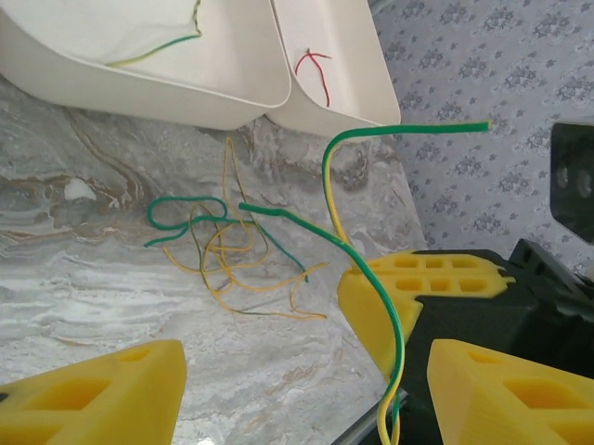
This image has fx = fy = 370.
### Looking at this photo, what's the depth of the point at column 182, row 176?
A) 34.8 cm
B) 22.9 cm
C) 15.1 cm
A)

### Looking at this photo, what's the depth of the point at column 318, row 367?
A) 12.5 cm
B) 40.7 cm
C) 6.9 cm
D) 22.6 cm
B)

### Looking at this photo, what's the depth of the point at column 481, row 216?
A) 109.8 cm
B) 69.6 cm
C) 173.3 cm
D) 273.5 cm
B)

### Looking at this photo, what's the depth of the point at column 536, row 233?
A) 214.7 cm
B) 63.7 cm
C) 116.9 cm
B)

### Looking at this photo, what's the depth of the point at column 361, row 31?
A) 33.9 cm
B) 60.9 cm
B)

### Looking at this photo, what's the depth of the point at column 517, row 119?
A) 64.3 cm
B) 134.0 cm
A)

